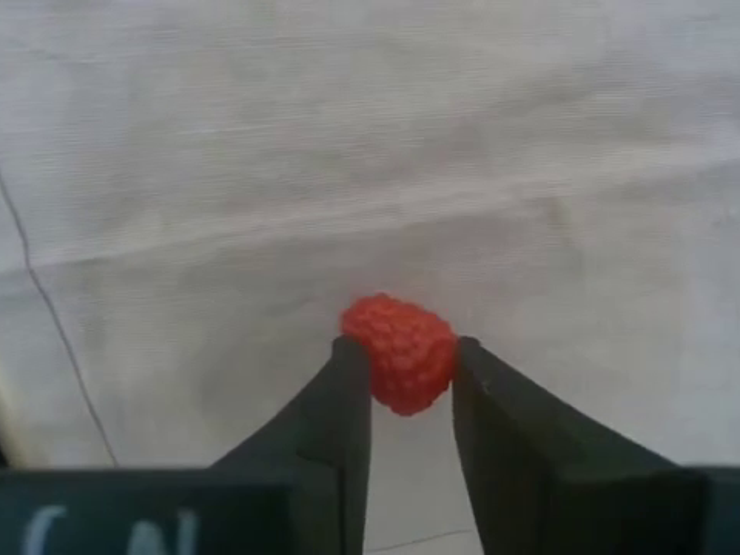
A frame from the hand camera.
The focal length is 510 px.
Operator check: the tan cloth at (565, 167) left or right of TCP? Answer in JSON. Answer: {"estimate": "right"}
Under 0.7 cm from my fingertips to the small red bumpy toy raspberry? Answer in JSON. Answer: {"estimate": false}
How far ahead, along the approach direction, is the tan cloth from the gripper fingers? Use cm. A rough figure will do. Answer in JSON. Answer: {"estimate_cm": 2}
